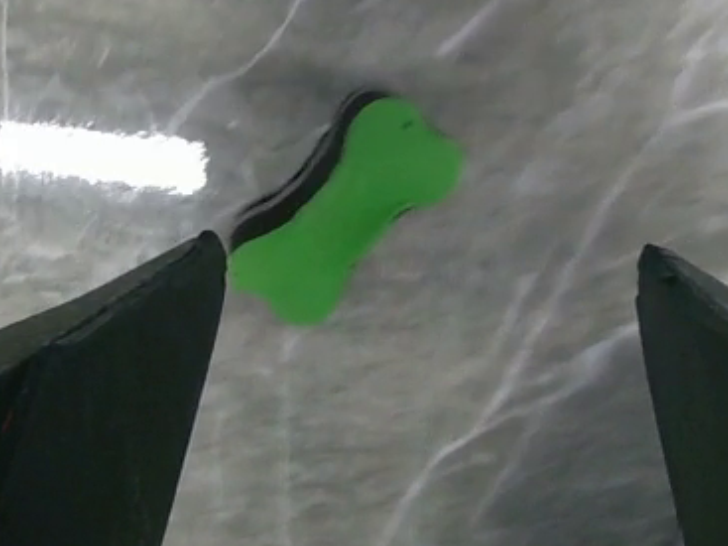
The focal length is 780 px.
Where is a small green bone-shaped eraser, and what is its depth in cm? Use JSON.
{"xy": [348, 213], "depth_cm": 22.8}
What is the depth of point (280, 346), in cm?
26.0
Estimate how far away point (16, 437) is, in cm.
8.2
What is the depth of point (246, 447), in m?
0.270
